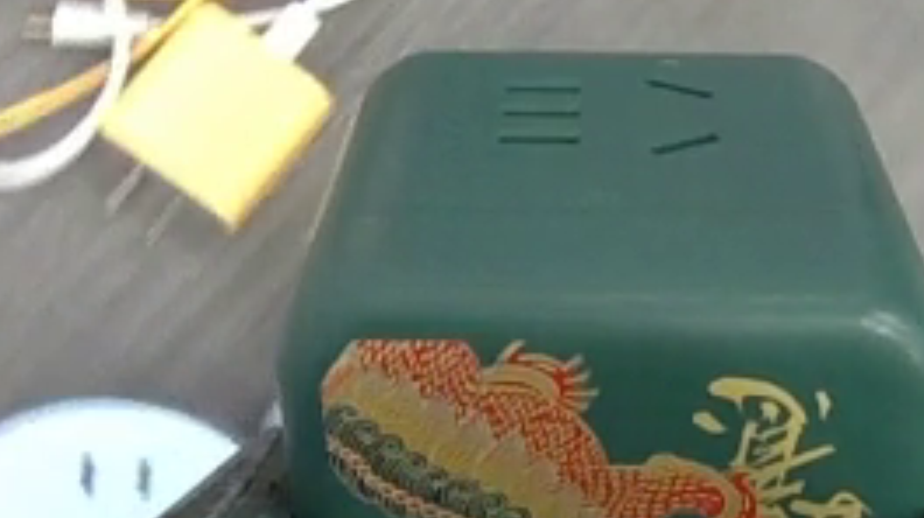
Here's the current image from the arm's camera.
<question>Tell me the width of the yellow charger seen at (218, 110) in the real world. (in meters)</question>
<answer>roughly 0.043 m</answer>
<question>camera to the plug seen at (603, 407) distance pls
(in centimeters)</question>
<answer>roughly 11.2 cm</answer>
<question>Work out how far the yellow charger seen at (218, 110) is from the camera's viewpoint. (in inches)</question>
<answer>roughly 13.4 in</answer>
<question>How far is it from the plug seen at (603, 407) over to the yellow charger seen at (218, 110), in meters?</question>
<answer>roughly 0.257 m</answer>
